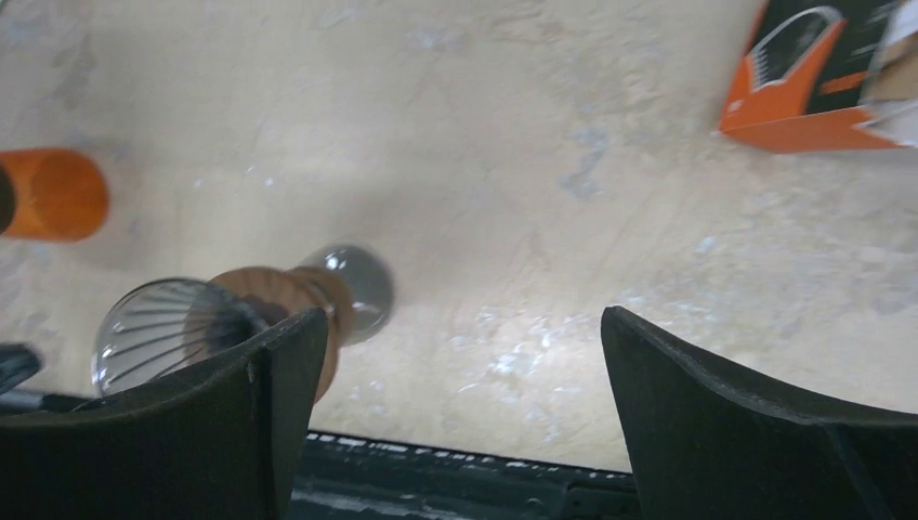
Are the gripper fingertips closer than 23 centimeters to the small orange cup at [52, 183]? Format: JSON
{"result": false}
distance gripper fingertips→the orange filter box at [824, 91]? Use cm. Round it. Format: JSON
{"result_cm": 25}
